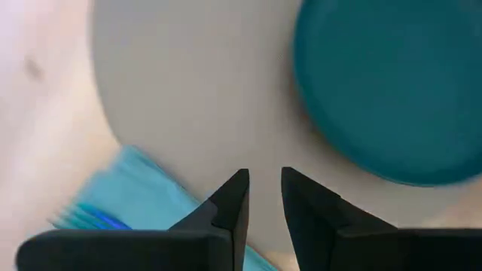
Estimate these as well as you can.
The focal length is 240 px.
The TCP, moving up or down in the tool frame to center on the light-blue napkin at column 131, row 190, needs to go 5.0 centimeters down.
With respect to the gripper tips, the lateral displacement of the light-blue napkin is 9.9 centimeters left.
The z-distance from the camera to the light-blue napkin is 19.2 centimeters.
